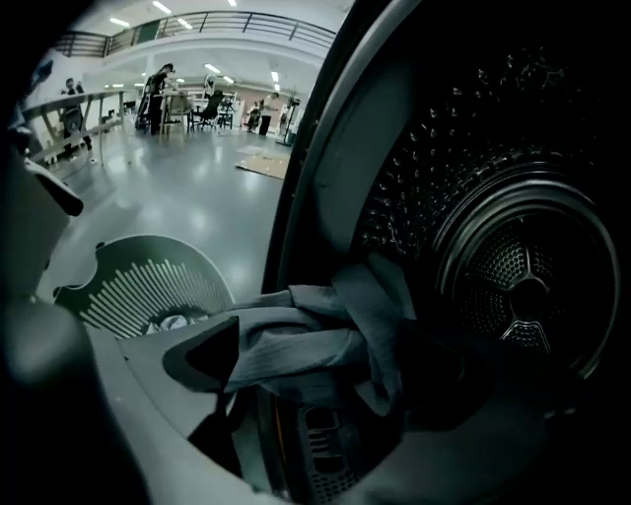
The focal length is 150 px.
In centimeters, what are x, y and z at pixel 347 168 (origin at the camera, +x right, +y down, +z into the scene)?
(2.6, -6.6, 11.1)

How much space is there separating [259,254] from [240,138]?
10.130ft

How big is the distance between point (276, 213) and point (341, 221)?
7.5 centimetres

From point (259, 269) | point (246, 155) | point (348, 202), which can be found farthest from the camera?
point (246, 155)

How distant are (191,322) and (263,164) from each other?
1643mm

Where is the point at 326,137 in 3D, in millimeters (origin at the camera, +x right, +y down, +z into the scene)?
(8, -78, 89)

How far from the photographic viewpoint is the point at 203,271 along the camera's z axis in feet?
0.75

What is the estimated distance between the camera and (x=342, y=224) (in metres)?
0.15

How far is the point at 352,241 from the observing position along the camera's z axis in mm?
168

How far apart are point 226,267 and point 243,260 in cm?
7.2

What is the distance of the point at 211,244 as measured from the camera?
0.56 m

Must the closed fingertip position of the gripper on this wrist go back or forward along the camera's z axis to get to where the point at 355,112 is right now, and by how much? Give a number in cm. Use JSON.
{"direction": "back", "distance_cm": 3.1}

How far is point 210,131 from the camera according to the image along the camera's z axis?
95.66 inches

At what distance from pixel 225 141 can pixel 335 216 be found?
2.94 metres

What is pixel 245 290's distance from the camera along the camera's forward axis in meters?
0.48

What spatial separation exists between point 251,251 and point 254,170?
1.06 m

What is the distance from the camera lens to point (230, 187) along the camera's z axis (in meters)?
0.92

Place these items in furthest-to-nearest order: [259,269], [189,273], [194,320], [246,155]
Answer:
[246,155] > [259,269] > [194,320] > [189,273]

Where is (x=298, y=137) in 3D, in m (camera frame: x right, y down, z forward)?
(-0.016, -0.106, 0.121)

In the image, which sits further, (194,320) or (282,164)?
(282,164)

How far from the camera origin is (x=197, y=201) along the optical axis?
2.332 feet

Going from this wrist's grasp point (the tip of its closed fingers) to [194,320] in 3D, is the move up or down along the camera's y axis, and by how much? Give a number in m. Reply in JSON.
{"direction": "down", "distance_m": 0.151}

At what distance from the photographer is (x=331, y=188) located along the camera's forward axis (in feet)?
0.39

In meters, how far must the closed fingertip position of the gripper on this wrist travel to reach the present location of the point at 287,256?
0.06

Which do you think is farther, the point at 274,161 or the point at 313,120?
the point at 274,161

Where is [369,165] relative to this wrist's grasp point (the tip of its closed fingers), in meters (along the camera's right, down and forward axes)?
(0.053, -0.126, 0.007)

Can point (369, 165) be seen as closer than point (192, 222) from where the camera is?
Yes
